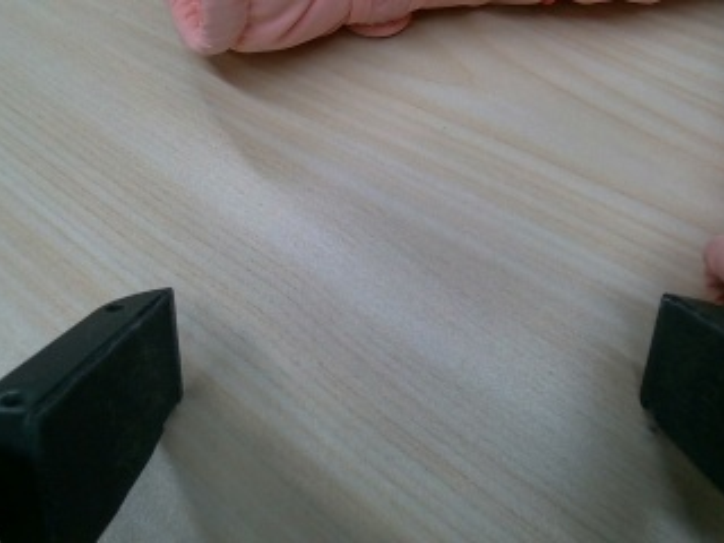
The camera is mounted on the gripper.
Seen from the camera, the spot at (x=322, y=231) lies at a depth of 11.7 cm.
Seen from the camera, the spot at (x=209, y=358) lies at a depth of 10.4 cm.
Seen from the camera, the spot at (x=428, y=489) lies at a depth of 9.2 cm.
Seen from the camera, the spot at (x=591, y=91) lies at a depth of 13.7 cm.
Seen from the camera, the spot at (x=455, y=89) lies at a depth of 13.8 cm.
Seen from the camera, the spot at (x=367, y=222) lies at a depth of 11.8 cm.
